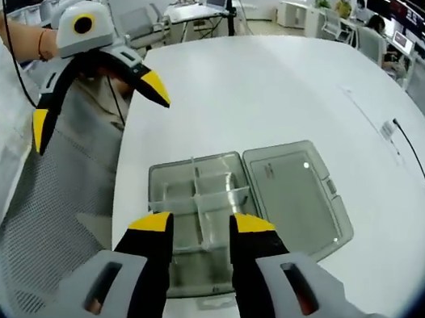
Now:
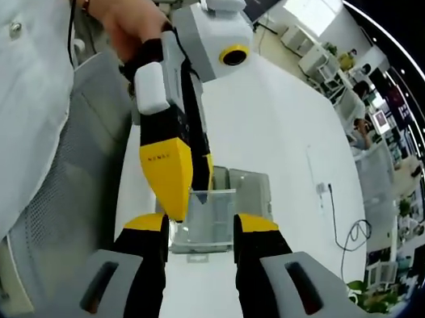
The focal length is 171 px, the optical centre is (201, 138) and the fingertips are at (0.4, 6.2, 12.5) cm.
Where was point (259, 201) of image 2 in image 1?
[311, 181]
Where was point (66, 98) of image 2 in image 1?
[25, 129]
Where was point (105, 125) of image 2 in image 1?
[97, 161]
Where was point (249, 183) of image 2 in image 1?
[288, 162]
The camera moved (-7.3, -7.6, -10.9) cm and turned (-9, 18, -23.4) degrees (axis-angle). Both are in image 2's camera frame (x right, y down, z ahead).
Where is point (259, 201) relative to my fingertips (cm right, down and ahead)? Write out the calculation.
Match in image 1: (311, 181)
Lens distortion: too large to triangulate
Depth by eye ≈ 34.6 cm
Right of the camera ≈ 12.8 cm
Down from the camera ≈ 14.0 cm
From the fingertips = (right, down, depth) − fingertips = (12.8, 14.0, 34.6) − (0.4, 6.2, 12.5) = (12.4, 7.8, 22.1) cm
Between the fingers? no
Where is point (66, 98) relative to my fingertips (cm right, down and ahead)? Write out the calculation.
Match in image 1: (25, 129)
Lens distortion: too large to triangulate
Depth by eye ≈ 15.7 cm
Right of the camera ≈ -16.6 cm
Down from the camera ≈ -5.0 cm
From the fingertips = (right, down, depth) − fingertips = (-16.6, -5.0, 15.7) − (0.4, 6.2, 12.5) = (-17.0, -11.2, 3.2) cm
Between the fingers? no
